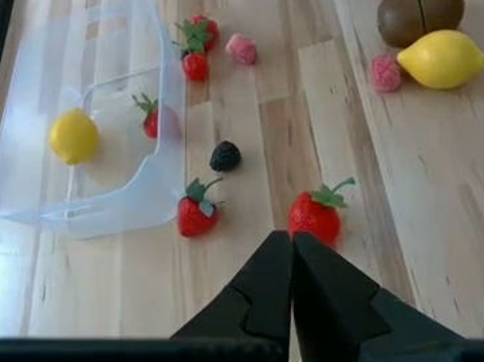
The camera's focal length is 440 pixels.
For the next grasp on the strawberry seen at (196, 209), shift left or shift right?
left
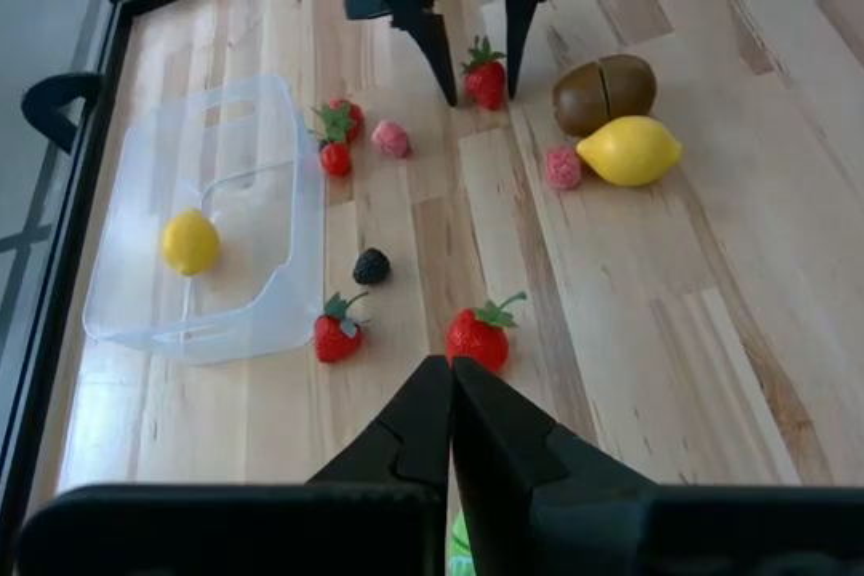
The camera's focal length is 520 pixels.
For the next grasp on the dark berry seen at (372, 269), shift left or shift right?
left
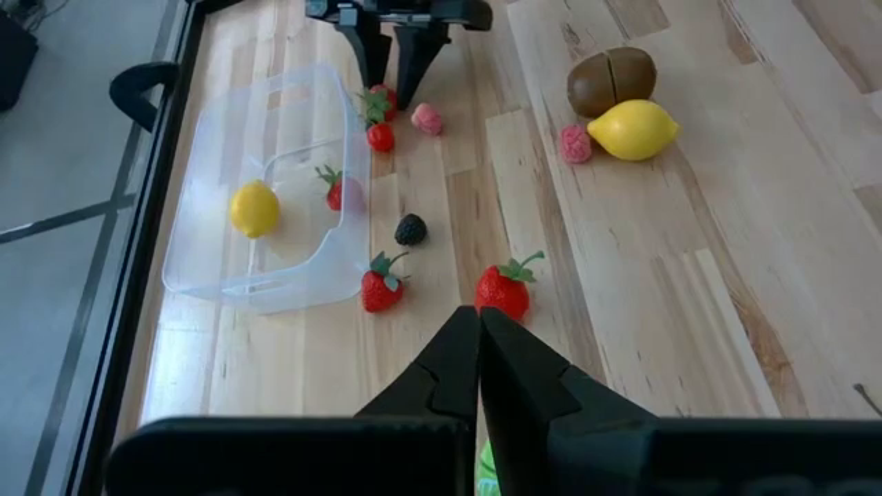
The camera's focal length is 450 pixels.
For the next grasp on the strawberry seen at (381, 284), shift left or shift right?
left
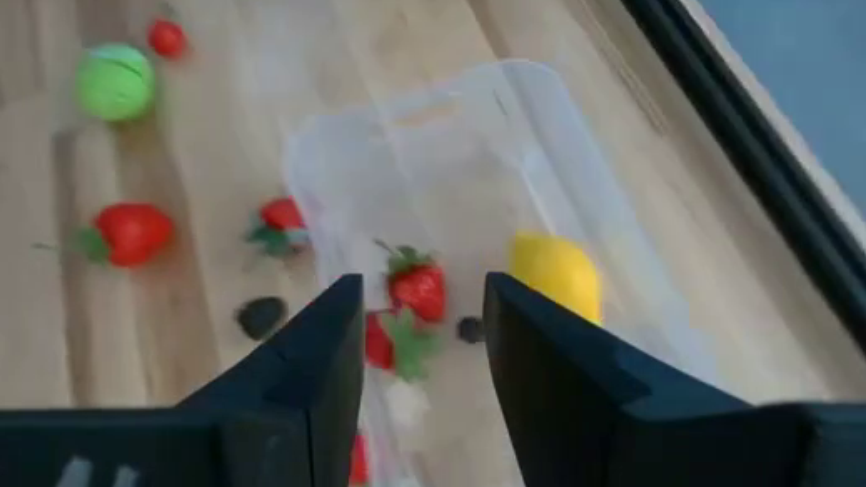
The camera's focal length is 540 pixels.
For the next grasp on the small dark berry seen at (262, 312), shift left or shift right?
left
